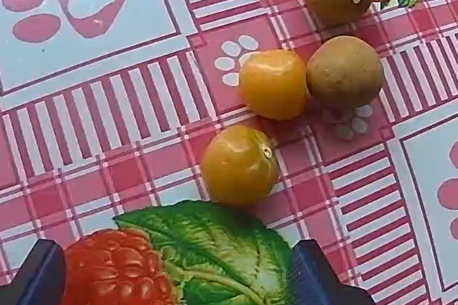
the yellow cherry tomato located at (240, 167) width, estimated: 2.2 centimetres
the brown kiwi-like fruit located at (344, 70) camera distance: 12.3 centimetres
